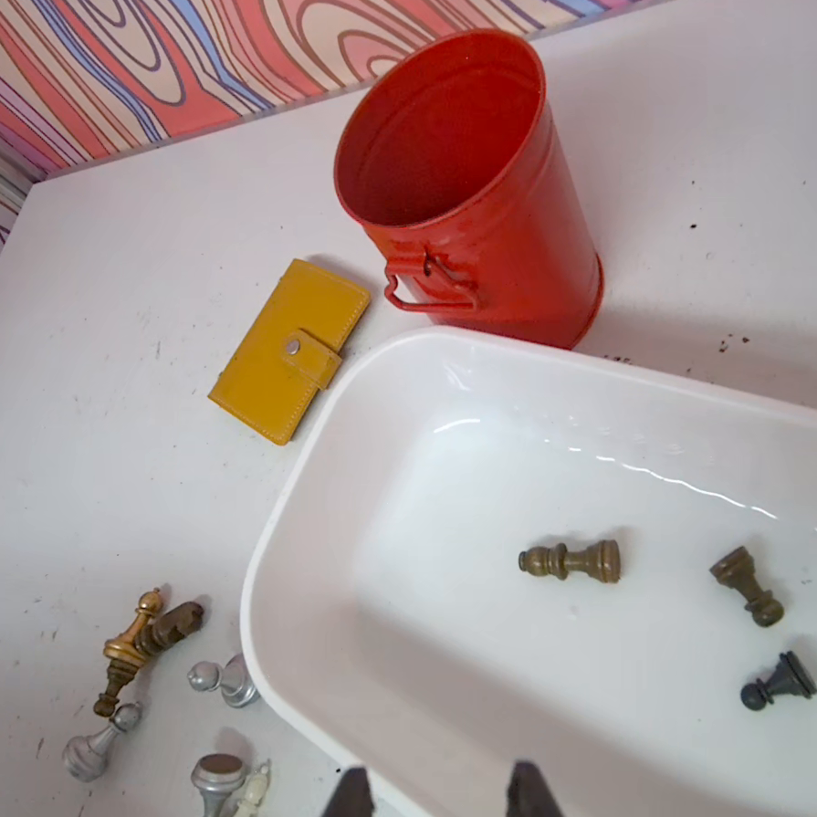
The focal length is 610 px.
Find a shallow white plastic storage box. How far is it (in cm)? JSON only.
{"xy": [308, 517], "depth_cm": 29.3}
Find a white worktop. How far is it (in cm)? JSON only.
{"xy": [72, 431], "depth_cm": 48.7}
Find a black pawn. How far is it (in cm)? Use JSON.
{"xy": [780, 679], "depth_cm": 22.5}
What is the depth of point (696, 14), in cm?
36.9
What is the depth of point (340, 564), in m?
0.314
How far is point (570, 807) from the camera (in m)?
0.246
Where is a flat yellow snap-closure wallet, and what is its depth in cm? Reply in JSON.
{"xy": [288, 352], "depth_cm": 38.5}
